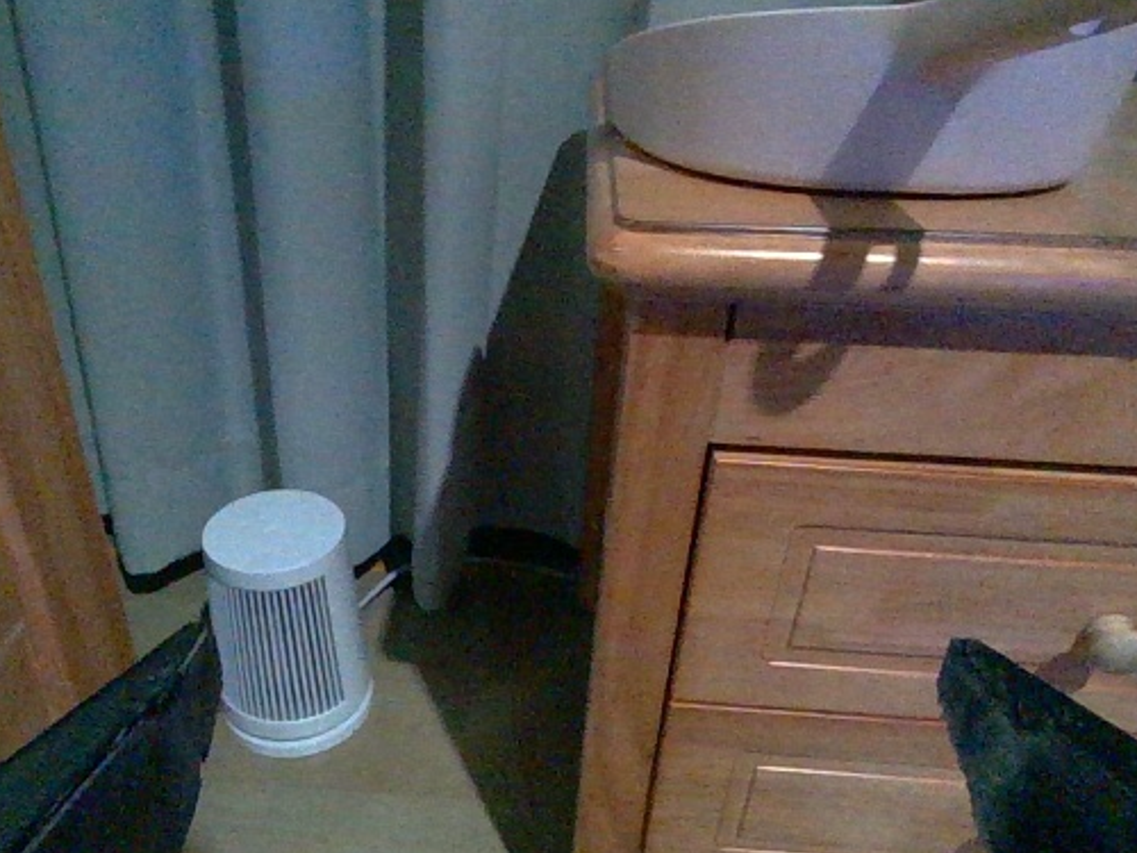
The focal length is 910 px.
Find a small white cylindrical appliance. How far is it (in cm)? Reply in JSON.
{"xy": [287, 622], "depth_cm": 71.3}
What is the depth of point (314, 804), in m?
0.73
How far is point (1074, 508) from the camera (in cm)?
37.4
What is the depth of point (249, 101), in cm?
68.3
